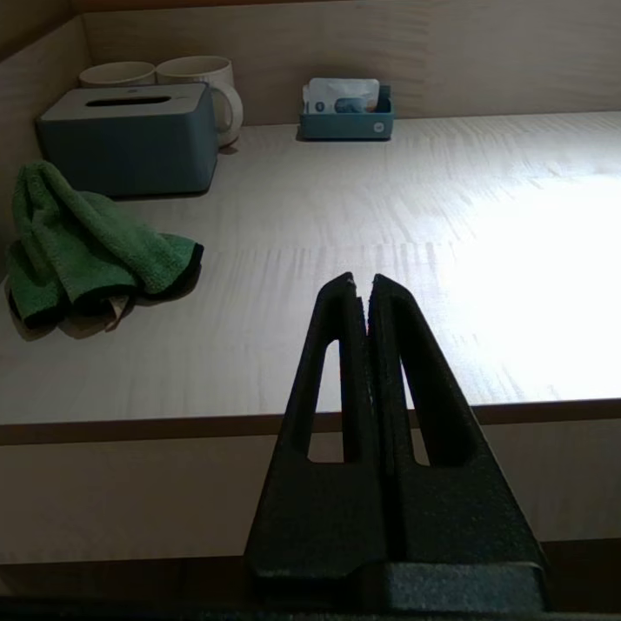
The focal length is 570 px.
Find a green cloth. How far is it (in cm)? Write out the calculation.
Location: (91, 257)
Endpoints: (53, 321), (117, 204)
Size in the image = sqrt((117 - 53)^2 + (321 - 204)^2) = 133 px
Actual size ≈ 10.6 cm
Depth = focal length * actual size / size in the image = 570 * 10.6 / 133 = 45.4 cm
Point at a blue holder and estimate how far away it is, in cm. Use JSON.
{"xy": [363, 126], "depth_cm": 70.4}
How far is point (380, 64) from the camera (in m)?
0.73
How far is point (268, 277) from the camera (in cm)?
48.2
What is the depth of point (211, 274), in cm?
48.8
